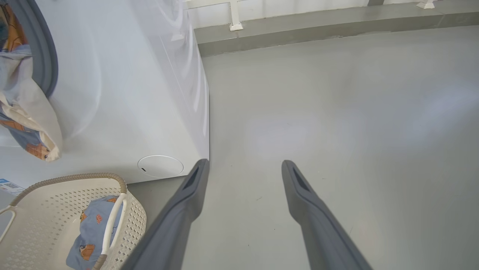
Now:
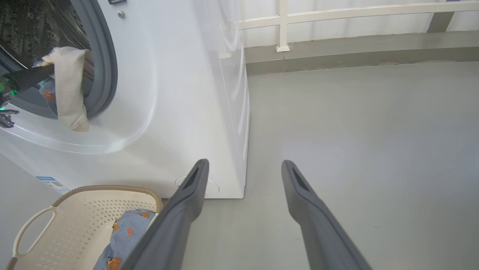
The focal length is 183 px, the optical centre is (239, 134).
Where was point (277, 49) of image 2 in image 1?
[231, 28]
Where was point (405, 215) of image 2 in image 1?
[344, 165]
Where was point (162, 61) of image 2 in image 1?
[100, 41]
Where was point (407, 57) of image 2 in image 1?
[350, 31]
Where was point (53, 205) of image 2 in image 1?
[11, 205]
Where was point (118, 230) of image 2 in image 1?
[86, 219]
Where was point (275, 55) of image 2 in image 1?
[229, 34]
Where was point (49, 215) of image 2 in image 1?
[8, 215]
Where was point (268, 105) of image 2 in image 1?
[226, 84]
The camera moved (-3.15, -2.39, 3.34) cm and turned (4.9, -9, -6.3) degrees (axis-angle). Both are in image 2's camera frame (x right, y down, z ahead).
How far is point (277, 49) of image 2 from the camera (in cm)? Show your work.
In image 1: (231, 28)
Lens distortion: small
Corrected for the turn = (231, 28) rotated by (-4.9, 9, 6.3) degrees = (270, 48)
Shift in x = 270 - 277 = -7 px, too small to triangulate
Depth by eye: about 93.6 cm
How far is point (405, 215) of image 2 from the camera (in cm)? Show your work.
In image 1: (344, 165)
Lens distortion: too large to triangulate
Depth by eye: about 38.9 cm
